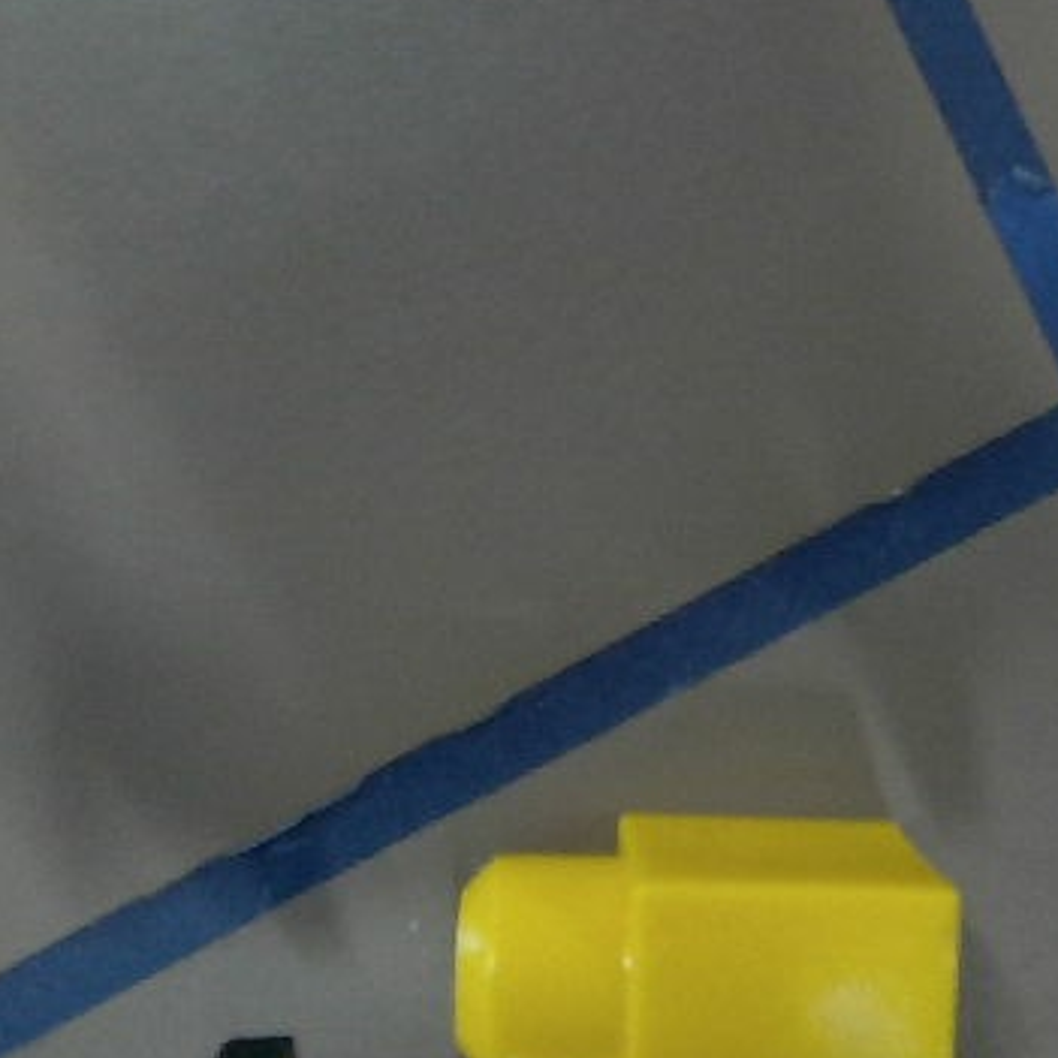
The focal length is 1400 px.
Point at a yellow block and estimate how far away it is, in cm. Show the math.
Position in the image: (746, 978)
Edges: (461, 1047), (949, 1054)
Apparent size = √((949 − 461)² + (1054 − 1047)²) = 488 px
Actual size ≈ 5.7 cm
Distance = focal length × actual size / apparent size = 1400 × 5.7 / 488 = 16.4 cm
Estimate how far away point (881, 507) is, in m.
0.189
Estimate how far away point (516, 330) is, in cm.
18.5
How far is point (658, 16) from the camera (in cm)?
18.4
